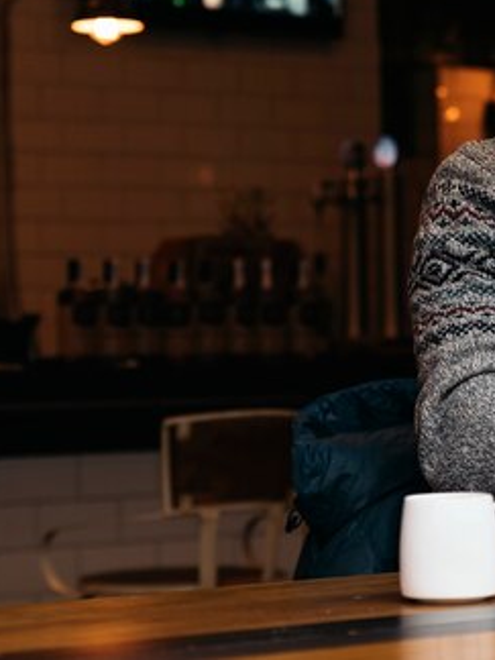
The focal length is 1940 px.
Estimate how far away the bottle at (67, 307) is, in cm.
592.6
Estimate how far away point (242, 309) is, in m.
6.20
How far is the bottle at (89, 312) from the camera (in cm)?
587.9
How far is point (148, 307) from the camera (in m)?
5.92
